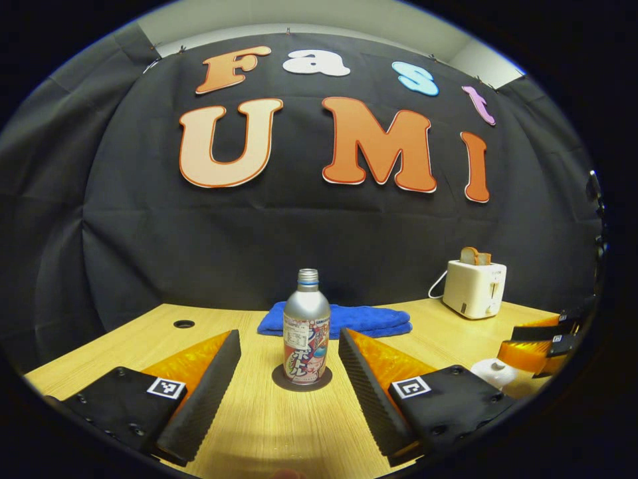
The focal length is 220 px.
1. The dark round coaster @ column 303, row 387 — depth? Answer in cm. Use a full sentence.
The dark round coaster @ column 303, row 387 is at a depth of 19.9 cm.
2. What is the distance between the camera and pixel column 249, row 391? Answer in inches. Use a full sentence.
The distance between the lens and pixel column 249, row 391 is 7.4 in.
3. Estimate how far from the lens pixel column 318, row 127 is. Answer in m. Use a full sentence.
The z-distance from the camera to pixel column 318, row 127 is 0.423 m.
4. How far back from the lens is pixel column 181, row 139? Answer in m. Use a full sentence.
From the lens, pixel column 181, row 139 is about 0.380 m away.
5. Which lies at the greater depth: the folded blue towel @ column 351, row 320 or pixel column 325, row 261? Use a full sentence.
Of the folded blue towel @ column 351, row 320 and pixel column 325, row 261, the one sitting further away is pixel column 325, row 261.
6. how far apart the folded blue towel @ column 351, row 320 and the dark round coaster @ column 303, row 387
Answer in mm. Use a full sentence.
A straight line from the folded blue towel @ column 351, row 320 to the dark round coaster @ column 303, row 387 would be 194 mm long.
